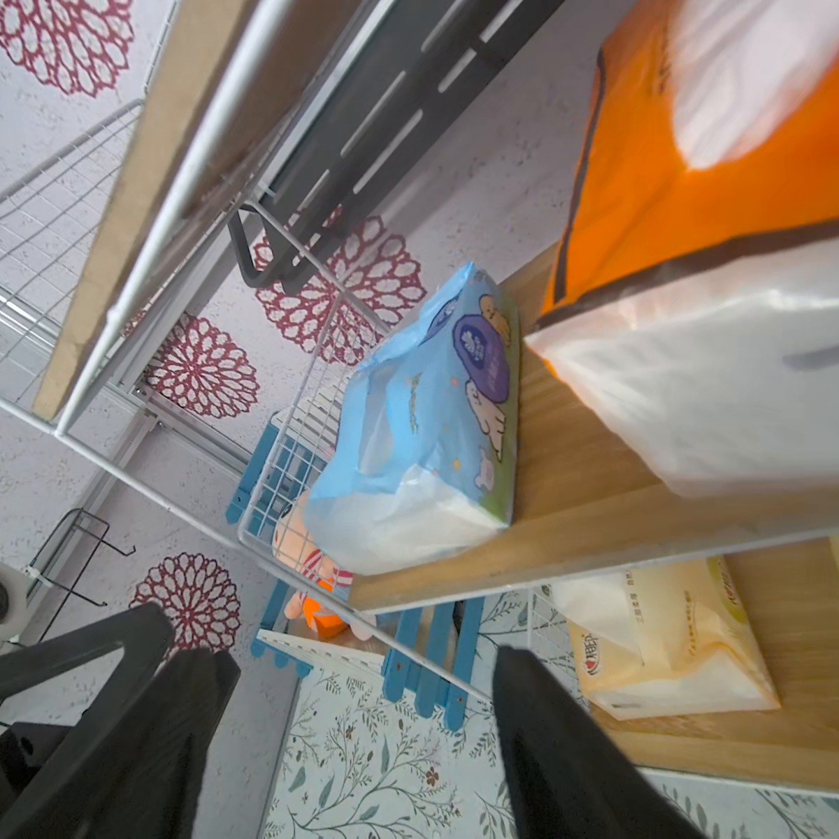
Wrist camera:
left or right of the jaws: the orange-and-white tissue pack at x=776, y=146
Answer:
right
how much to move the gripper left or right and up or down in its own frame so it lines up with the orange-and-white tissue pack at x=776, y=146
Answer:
right by 7.8 cm; up by 9.0 cm
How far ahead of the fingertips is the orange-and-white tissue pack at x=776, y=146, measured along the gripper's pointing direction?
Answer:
about 3.6 cm
